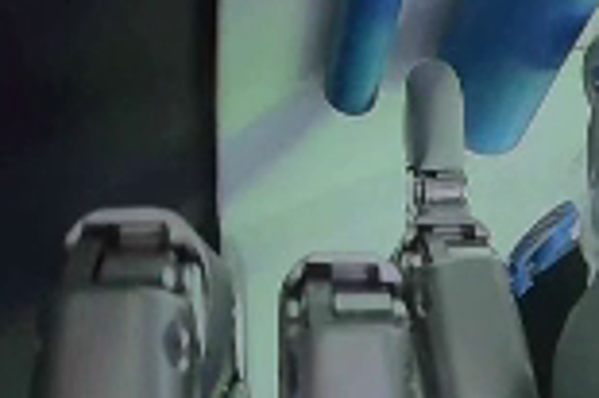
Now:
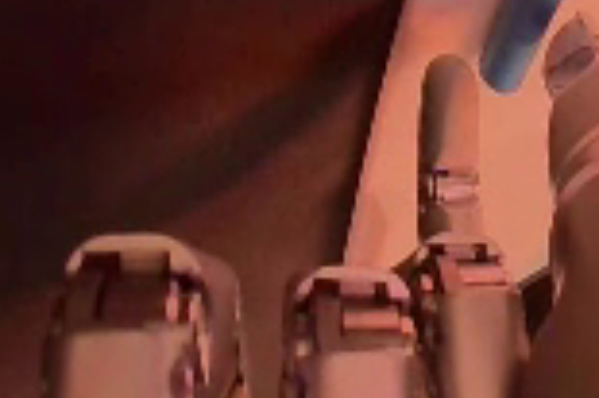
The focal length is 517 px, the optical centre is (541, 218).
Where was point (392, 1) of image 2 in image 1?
[213, 15]
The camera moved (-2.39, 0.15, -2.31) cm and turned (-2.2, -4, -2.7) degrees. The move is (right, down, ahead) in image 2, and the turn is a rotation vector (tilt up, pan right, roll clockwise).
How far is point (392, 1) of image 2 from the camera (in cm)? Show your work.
Same point in image 1: (213, 15)
Lens distortion: too large to triangulate
Estimated depth ≈ 11.8 cm
